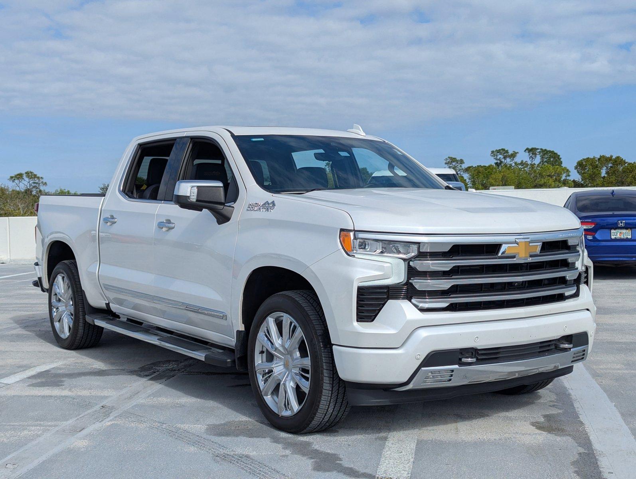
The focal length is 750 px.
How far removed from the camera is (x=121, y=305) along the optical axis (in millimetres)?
6543

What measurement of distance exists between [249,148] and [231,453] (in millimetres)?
2230

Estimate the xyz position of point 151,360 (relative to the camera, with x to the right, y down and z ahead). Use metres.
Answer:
(-1.53, 1.11, 6.89)

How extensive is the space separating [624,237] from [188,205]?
908 cm

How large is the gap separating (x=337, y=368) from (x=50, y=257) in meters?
4.71

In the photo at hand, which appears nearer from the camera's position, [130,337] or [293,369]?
[293,369]

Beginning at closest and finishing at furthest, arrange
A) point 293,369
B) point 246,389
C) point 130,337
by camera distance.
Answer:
point 293,369, point 246,389, point 130,337

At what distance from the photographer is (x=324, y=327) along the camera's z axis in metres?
4.33

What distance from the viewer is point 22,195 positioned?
7650 cm

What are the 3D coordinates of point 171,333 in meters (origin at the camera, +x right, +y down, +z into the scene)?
(-1.18, 0.76, 6.09)

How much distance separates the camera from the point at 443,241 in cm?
405

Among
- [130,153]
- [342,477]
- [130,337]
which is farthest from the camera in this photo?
[130,337]

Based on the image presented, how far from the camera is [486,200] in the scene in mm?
4930

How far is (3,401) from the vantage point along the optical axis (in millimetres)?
5465

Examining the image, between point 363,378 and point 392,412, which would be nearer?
point 363,378

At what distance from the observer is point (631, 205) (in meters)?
12.9

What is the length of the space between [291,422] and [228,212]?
146cm

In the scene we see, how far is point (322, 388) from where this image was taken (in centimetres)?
430

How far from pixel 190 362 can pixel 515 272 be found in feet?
11.4

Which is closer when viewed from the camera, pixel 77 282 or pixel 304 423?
pixel 304 423

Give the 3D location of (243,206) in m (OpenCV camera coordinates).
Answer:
(-0.49, -0.22, 5.02)

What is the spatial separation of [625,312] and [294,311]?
6057 mm

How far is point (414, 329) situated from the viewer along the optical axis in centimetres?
402
